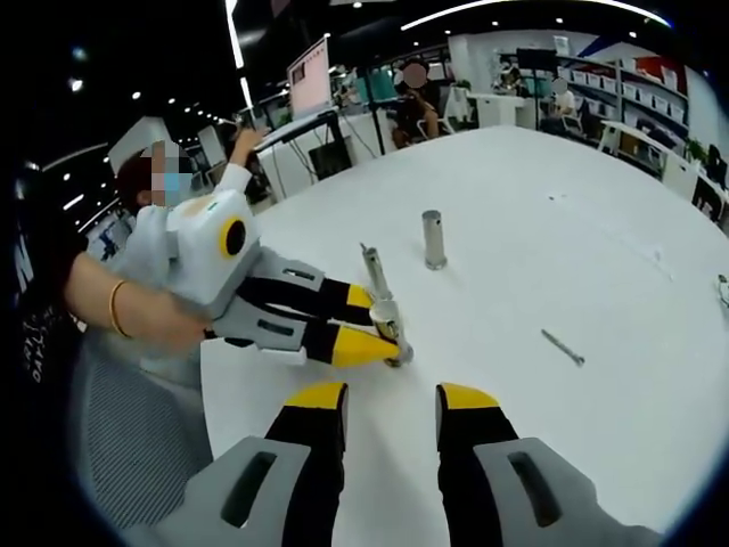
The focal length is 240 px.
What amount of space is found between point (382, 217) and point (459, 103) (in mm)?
3533

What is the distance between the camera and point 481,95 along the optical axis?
2.551m

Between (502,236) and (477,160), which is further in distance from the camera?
(477,160)

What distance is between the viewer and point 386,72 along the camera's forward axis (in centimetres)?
129.3

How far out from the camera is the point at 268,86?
3.318m

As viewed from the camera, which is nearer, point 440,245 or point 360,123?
point 440,245

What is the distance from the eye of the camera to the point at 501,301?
21.2 centimetres

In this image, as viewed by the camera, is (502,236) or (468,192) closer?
(502,236)

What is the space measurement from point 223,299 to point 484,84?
6.151 m

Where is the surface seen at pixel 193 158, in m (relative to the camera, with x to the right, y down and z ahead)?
(-3.892, -2.461, 3.398)

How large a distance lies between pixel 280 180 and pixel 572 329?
2.100m

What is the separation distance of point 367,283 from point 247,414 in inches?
7.57

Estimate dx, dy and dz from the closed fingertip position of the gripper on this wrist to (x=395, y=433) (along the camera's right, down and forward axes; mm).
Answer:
(7, 53, 25)

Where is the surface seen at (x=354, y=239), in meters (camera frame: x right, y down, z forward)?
(-0.036, -0.054, 0.340)

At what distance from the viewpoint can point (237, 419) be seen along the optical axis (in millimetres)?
172

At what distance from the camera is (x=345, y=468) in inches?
5.30

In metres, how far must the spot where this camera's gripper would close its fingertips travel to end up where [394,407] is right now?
0.056

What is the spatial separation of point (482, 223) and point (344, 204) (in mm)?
254

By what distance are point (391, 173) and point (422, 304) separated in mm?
378

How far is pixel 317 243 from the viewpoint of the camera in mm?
359

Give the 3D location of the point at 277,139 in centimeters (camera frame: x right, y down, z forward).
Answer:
(-25.8, -34.5, 49.2)

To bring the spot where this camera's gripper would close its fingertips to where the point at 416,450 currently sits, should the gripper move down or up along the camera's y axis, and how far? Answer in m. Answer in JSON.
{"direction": "down", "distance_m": 0.061}

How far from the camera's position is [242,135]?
0.476 meters

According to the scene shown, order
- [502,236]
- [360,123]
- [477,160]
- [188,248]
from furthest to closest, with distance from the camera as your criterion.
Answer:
[360,123] > [477,160] > [502,236] > [188,248]

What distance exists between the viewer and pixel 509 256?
25.1 cm

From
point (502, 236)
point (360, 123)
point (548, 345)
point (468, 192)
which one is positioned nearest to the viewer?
point (548, 345)

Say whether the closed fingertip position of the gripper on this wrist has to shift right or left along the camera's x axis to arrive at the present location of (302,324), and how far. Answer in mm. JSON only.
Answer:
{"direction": "left", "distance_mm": 55}
